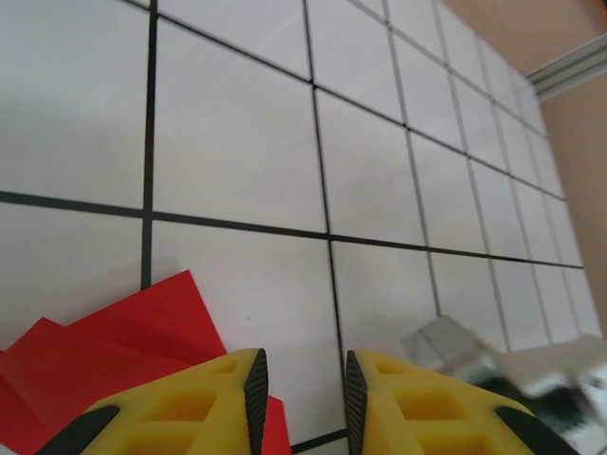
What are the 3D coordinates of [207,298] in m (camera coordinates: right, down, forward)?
(-0.039, 0.029, 0.156)

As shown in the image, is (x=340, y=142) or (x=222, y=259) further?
(x=340, y=142)

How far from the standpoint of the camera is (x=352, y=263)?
0.218 meters

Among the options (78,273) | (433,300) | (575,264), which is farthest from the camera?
(575,264)

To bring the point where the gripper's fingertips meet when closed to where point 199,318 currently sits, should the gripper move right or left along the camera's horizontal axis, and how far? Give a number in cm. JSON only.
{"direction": "left", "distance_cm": 4.3}

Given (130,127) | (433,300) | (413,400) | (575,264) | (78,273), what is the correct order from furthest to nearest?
(575,264) > (433,300) > (130,127) > (78,273) > (413,400)

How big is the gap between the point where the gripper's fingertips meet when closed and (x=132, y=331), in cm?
7.5

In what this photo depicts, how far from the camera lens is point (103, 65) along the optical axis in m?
0.153

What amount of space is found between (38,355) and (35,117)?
3.24 inches

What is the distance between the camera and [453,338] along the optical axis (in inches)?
5.20

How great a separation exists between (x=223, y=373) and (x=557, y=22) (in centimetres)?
66.1

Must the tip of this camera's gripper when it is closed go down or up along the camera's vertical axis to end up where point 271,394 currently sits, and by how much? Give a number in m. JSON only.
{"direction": "down", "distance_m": 0.038}

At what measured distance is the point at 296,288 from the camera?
0.188 metres

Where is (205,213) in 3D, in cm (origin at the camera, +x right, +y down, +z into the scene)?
(-4.3, -0.7, 16.6)

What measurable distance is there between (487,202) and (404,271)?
173 millimetres

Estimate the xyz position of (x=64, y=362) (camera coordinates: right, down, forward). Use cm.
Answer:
(-7.3, 4.1, 11.5)

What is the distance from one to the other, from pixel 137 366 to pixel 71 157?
0.259 ft

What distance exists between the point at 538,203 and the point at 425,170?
257mm

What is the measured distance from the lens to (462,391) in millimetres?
68

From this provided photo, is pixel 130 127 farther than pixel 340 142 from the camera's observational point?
No

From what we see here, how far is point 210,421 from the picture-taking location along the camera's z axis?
0.060 m

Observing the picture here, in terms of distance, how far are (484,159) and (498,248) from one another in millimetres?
97

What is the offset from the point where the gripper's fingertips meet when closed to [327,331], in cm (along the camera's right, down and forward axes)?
(1.2, 1.8, 10.0)

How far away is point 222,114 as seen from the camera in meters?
0.185

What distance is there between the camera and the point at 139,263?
142mm

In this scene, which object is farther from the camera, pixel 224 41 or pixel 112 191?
pixel 224 41

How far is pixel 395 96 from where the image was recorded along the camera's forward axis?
30.2 centimetres
